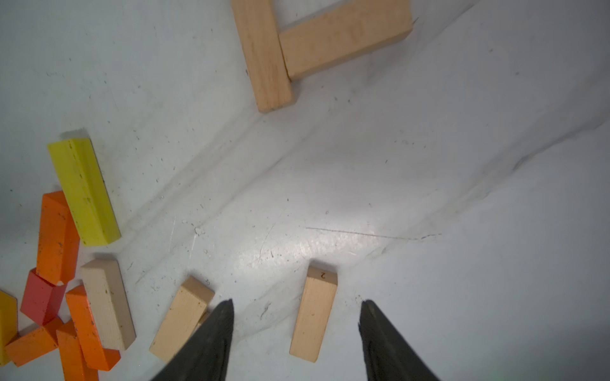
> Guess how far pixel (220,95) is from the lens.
Around 16.0 centimetres
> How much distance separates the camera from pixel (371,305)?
Around 8.7 centimetres
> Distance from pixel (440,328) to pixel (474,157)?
Around 12.7 centimetres
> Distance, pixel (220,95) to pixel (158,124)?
Around 5.9 centimetres
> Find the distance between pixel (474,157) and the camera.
Around 14.1 centimetres
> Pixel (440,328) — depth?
Around 17.0 centimetres
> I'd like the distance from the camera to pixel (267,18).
Around 13.1 centimetres
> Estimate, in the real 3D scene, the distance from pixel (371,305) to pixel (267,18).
Around 15.6 centimetres
